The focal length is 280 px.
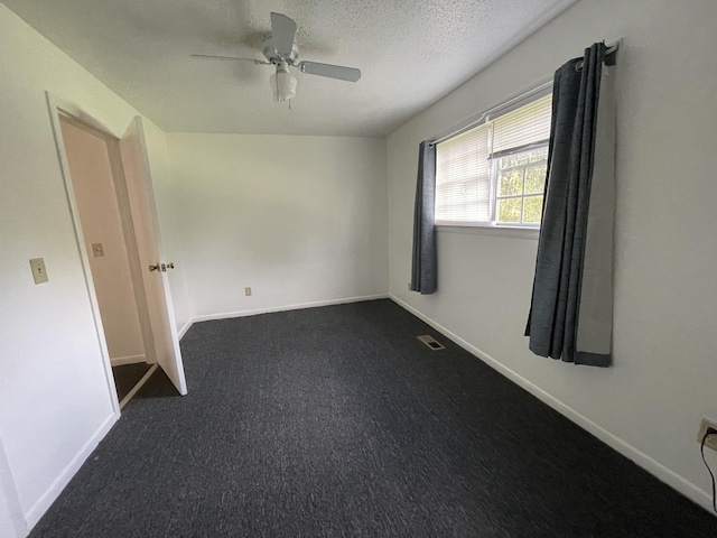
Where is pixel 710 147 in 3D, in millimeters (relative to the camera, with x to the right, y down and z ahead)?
(1343, -463, 1058)

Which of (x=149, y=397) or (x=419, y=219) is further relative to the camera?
(x=419, y=219)

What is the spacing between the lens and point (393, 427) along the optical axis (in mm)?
1677

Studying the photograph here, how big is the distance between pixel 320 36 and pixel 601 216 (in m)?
1.80

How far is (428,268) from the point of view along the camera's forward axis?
2.85m

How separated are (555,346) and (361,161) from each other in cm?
312

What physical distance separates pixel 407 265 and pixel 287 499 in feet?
8.95

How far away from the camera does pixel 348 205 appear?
12.6 ft

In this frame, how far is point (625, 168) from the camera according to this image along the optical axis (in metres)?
1.31

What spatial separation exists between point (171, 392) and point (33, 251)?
1296mm

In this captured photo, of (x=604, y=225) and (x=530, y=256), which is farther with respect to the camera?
(x=530, y=256)

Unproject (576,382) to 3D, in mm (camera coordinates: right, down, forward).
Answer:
(1276, 666, 1624)

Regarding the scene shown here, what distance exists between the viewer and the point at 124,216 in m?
2.23

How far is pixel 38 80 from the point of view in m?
1.41

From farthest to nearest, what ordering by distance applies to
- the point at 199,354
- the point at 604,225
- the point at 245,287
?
the point at 245,287 > the point at 199,354 > the point at 604,225

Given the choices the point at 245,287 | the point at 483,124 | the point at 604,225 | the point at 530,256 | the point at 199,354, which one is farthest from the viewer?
the point at 245,287

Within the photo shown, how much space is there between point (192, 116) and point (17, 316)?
7.50 ft

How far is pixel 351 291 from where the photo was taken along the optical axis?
13.4ft

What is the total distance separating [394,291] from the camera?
404 centimetres

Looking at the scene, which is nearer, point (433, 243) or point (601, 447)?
point (601, 447)

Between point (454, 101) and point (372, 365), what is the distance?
239 centimetres

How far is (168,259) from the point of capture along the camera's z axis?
9.41ft

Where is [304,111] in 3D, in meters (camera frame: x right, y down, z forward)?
(-0.53, -1.54, 2.72)
